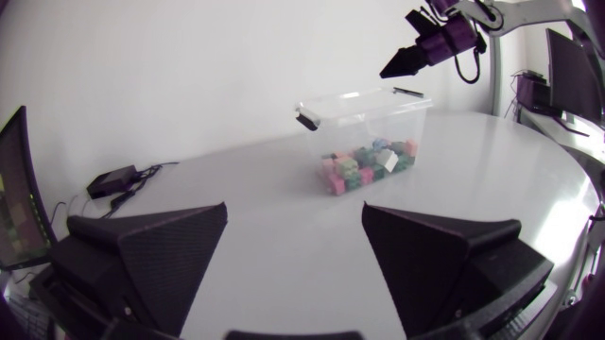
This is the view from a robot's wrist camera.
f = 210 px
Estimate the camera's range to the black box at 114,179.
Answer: roughly 57.5cm
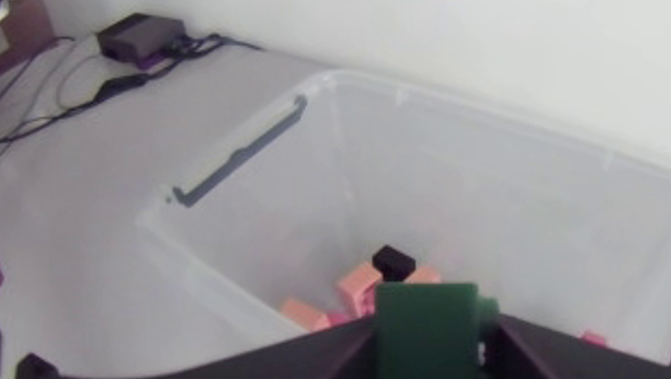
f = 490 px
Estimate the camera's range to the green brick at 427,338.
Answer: roughly 8.8cm
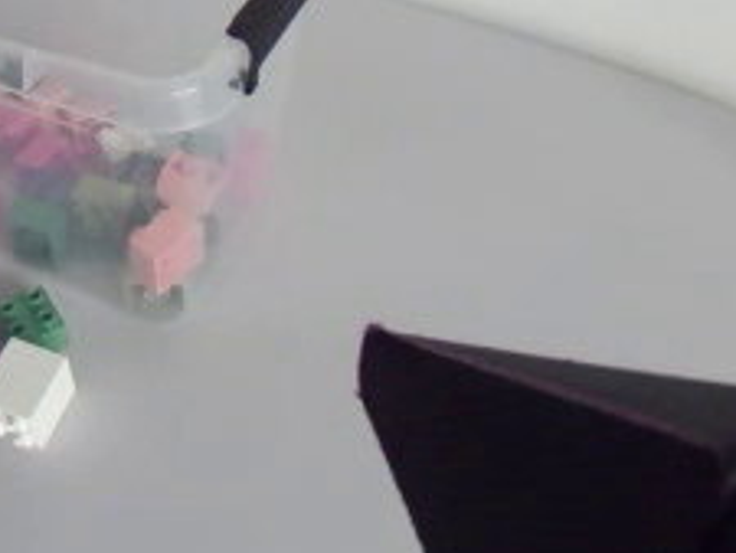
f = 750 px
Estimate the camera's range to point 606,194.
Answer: roughly 51.4cm
